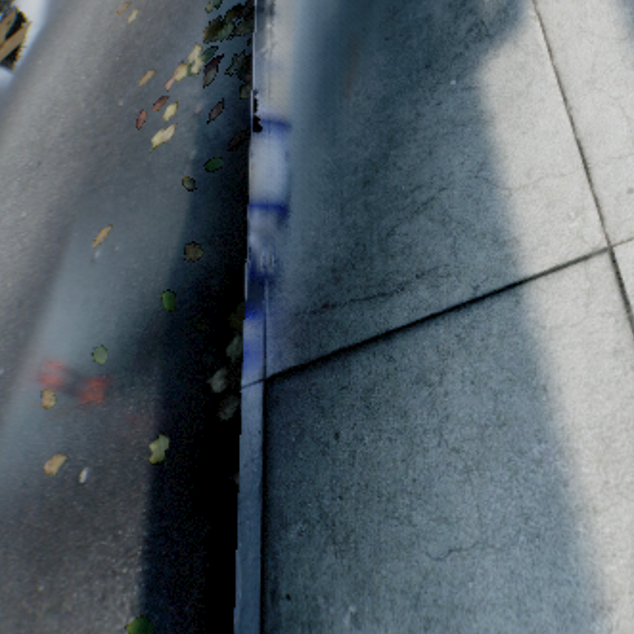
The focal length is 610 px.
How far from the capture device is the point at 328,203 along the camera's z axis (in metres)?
2.50

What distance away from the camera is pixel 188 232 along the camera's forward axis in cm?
352

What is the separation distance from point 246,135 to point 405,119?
1.32m

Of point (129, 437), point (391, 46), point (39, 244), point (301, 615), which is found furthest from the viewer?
point (39, 244)

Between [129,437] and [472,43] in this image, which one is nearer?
[472,43]

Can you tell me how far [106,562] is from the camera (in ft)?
9.78

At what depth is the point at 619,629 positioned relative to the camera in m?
1.32

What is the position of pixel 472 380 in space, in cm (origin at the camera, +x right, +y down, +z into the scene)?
(47, 19, 179)

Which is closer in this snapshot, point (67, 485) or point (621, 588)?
point (621, 588)

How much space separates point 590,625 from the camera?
1.37 metres

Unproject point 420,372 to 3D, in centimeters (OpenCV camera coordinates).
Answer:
(34, 17, 192)

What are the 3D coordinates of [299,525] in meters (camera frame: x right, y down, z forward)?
(-0.04, 0.67, 2.04)

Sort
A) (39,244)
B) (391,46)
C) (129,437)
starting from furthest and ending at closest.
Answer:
(39,244) → (129,437) → (391,46)

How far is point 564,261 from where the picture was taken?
5.60 feet

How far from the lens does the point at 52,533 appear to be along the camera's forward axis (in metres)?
3.35

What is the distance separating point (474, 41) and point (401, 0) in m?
0.57

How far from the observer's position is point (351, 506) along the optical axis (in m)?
1.93

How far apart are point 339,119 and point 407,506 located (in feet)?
5.44

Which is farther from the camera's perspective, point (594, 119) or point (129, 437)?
point (129, 437)

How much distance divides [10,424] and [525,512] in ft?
11.3

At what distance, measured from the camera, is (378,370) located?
2039mm

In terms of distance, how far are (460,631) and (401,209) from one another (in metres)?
1.37

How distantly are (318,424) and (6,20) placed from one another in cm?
797
